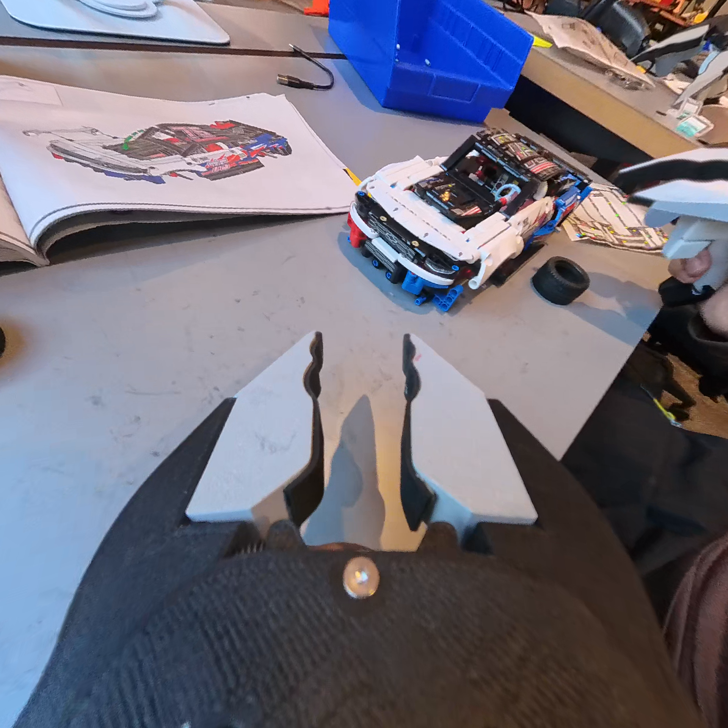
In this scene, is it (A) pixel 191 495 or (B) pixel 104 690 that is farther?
(A) pixel 191 495

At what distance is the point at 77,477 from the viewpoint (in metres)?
0.13

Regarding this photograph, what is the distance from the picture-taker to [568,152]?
1.765 ft

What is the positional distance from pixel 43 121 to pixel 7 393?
22.1 cm

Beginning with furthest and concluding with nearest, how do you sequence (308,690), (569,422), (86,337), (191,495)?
(569,422)
(86,337)
(191,495)
(308,690)

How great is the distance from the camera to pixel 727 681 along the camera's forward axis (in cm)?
16.7

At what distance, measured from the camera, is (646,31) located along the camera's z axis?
1.858ft

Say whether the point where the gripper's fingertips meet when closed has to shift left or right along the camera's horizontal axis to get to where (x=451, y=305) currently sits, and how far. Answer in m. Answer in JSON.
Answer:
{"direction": "right", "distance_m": 0.072}

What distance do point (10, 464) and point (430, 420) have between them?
178 mm

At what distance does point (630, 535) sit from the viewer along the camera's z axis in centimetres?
26.3

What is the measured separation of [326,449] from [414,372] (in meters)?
0.09

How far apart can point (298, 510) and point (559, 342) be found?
26.7cm

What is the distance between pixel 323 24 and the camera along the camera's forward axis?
1.842 feet

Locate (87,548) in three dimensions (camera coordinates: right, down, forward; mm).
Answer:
(-111, 74, 123)

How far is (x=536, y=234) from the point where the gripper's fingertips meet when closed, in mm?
245

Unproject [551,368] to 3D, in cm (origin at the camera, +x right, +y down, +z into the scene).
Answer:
(14.8, 0.4, 24.2)

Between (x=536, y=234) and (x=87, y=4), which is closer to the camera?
(x=536, y=234)

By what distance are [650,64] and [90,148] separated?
91.8 cm

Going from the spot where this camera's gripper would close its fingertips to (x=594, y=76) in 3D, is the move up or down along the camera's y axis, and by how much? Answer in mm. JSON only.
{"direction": "up", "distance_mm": 439}

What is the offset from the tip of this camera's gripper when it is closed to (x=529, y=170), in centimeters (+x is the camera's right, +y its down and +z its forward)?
(13.8, -14.7, 10.3)

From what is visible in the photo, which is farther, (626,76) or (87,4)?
(626,76)

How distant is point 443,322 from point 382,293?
53 mm

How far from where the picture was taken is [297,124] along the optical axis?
338mm

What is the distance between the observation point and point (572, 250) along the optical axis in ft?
1.14

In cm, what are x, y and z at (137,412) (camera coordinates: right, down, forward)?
(-11.4, 2.4, 15.3)

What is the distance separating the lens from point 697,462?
28.2cm

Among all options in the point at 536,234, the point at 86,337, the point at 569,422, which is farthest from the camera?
the point at 536,234
